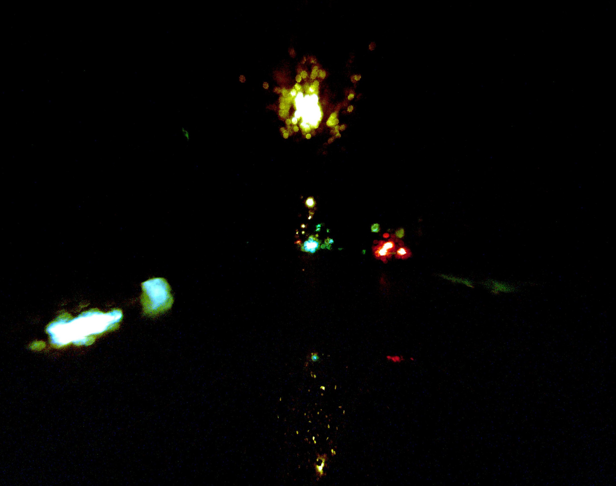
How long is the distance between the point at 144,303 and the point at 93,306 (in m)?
1.26

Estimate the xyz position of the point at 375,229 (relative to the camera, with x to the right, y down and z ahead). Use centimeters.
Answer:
(760, -182, 2478)

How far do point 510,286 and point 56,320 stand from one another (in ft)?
24.8

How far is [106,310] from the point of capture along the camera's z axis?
2.83 metres

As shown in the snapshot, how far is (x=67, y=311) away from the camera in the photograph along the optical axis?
249 cm

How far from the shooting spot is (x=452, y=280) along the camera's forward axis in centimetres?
651

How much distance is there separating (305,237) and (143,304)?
122ft

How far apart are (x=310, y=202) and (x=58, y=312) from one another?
36486 millimetres

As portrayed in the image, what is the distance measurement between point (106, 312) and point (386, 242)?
77.1ft

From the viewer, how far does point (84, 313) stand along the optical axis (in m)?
2.55

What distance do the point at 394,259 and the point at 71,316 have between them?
1332 centimetres

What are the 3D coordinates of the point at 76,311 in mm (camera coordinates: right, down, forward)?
(-2725, 776, 2531)

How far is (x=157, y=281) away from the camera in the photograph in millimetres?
3947

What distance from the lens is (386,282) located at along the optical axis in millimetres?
8727

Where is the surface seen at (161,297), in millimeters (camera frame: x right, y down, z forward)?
(-2771, 975, 4044)

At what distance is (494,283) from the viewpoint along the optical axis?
536cm

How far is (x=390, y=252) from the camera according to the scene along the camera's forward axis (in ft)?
43.8

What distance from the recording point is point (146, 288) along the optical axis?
3893 millimetres
